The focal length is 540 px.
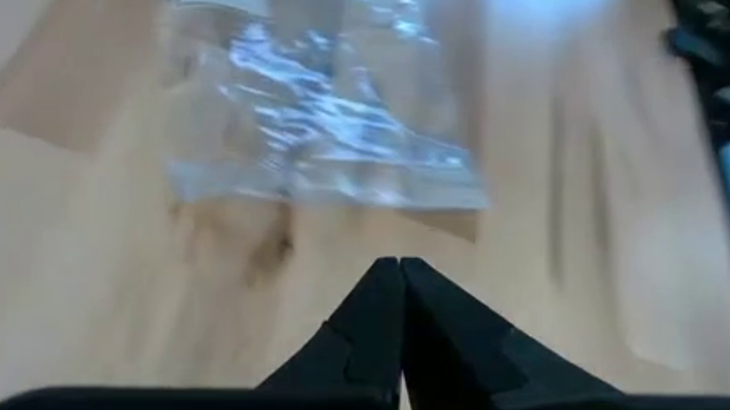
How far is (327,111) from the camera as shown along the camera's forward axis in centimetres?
26.6

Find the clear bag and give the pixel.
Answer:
[313,92]

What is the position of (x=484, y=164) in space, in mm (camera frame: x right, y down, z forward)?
(64, -22, 294)

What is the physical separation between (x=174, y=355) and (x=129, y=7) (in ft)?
0.531

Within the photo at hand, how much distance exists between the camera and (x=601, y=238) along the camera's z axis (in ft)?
1.005

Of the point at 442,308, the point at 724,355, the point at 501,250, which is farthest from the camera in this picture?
the point at 724,355

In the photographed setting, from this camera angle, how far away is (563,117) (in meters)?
0.343

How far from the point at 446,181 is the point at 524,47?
14.2 cm

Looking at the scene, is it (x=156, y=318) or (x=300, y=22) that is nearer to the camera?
(x=156, y=318)

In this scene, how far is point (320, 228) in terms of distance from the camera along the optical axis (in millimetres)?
234

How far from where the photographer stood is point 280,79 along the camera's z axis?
0.862 ft

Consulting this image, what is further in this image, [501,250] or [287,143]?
[501,250]

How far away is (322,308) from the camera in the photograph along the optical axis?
21.8 centimetres

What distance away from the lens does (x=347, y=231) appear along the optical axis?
239 millimetres

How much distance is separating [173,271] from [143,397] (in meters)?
0.175

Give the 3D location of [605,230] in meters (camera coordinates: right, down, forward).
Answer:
(0.134, 0.014, 0.311)

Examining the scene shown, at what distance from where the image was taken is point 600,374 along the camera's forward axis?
0.861 ft

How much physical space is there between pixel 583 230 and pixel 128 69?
246mm
